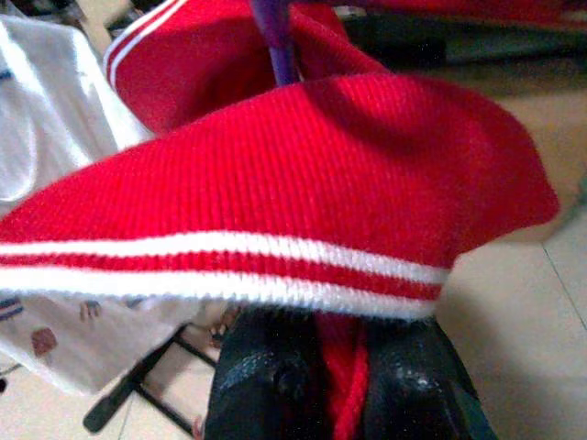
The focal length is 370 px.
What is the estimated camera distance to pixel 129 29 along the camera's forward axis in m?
0.104

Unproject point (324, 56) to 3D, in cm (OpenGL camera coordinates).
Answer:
(0.7, 3.4, -8.1)

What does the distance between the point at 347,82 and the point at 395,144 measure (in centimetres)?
1.4

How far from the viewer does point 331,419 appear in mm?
60

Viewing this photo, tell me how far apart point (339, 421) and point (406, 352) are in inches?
0.61

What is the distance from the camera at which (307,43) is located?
0.079 metres

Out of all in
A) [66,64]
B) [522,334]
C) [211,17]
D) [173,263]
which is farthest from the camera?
[522,334]

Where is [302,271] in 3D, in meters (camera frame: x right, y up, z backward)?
(0.001, -0.008, -0.051)

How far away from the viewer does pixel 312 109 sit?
59mm

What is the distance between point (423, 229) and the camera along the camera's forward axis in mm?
58

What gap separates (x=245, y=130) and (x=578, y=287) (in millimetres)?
1078

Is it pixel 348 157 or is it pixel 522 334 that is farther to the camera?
pixel 522 334

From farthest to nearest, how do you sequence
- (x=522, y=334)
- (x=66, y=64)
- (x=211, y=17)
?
1. (x=522, y=334)
2. (x=66, y=64)
3. (x=211, y=17)

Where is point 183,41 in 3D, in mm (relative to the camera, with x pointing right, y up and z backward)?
(-29, 45, -97)

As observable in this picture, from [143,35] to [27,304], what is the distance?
45.9 cm

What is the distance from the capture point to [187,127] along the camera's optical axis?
0.061 meters

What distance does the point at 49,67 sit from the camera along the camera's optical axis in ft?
1.341

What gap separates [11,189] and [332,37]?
0.513m

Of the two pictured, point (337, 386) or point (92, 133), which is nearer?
point (337, 386)

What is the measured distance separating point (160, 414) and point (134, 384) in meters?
0.108

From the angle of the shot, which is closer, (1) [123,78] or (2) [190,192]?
(2) [190,192]

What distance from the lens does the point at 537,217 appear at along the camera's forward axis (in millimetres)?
87

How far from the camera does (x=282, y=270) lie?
0.050 metres
